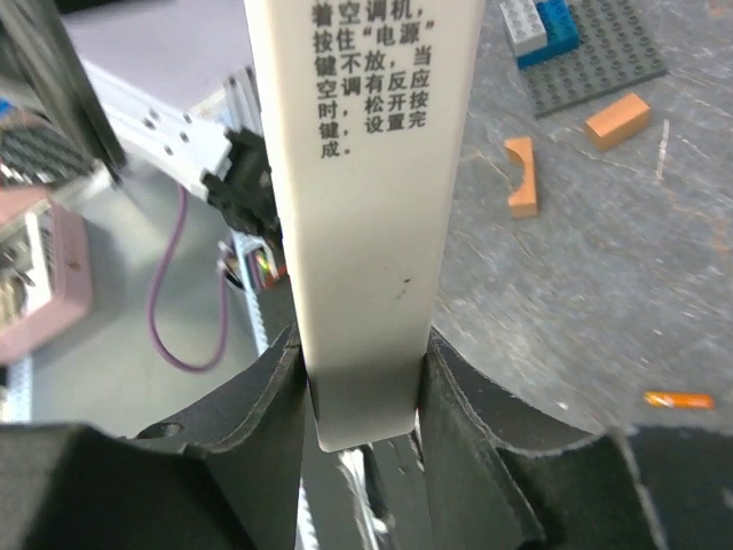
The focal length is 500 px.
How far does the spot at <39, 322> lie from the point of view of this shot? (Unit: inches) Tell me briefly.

Around 25.0 inches.

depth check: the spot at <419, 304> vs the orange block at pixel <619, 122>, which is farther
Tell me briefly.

It would be the orange block at pixel <619, 122>.

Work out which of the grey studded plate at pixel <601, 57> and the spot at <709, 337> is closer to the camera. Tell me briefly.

the spot at <709, 337>

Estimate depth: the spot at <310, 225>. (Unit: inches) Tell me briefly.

That's 3.1 inches.

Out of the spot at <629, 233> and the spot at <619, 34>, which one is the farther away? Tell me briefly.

It's the spot at <619, 34>.

